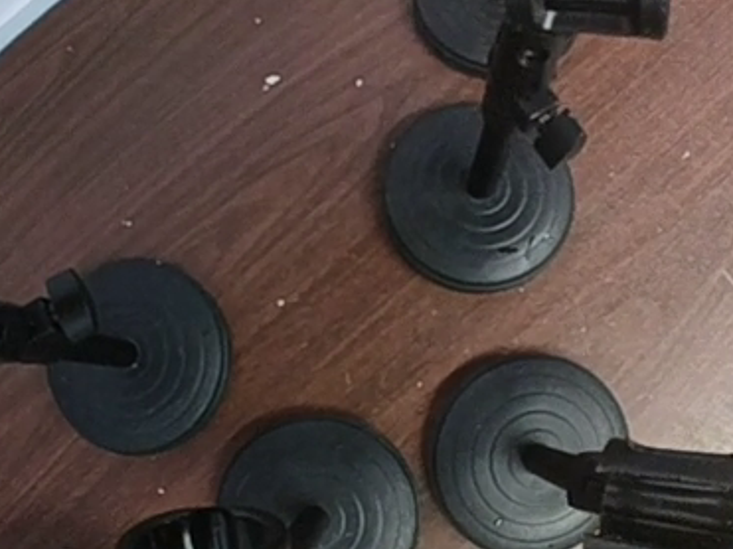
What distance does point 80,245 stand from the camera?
1.285 ft

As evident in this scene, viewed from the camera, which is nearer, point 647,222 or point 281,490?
point 281,490

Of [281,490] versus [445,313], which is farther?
[445,313]

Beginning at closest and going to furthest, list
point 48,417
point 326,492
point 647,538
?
1. point 647,538
2. point 326,492
3. point 48,417

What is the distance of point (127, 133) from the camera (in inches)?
15.95

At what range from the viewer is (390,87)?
1.315ft

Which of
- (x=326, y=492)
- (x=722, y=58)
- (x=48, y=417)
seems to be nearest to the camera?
(x=326, y=492)

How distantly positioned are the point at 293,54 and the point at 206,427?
237 millimetres

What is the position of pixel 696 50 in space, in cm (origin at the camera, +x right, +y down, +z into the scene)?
(22.4, -15.1, 39.6)

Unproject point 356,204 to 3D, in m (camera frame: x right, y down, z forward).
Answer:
(-0.006, -0.041, 0.386)

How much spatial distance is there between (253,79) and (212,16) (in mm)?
62

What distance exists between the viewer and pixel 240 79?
0.408m

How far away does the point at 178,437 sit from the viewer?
0.350m

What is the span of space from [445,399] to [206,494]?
0.145m

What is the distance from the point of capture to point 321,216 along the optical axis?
386mm

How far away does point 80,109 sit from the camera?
0.412 metres

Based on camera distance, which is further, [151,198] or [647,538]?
[151,198]

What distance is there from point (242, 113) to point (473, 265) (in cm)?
17.1

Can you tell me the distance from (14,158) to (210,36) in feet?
0.520

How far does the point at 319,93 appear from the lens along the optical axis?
0.402 metres

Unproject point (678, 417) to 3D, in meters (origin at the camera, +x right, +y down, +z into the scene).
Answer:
(0.181, 0.082, 0.350)

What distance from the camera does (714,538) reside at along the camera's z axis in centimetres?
15.2

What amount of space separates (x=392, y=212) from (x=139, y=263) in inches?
5.84
